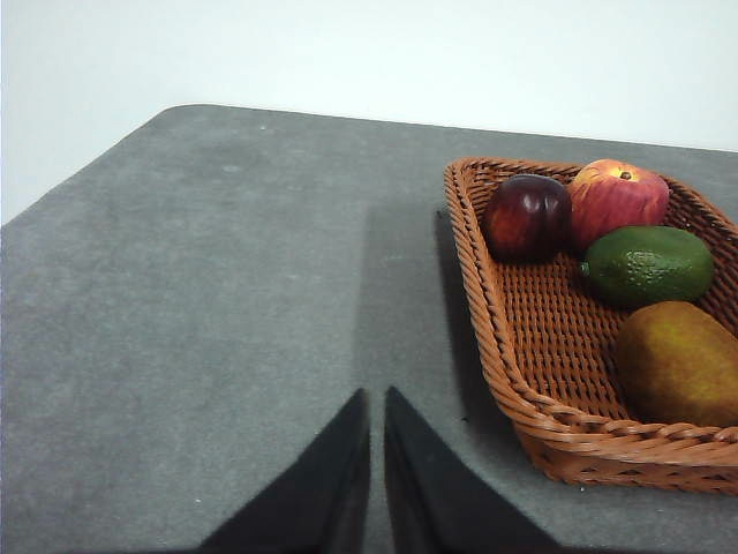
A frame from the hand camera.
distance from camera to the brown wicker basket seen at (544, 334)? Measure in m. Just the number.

0.324

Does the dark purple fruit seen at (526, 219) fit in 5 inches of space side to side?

Yes

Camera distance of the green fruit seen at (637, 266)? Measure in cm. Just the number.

32.6

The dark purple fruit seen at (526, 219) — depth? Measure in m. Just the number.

0.363

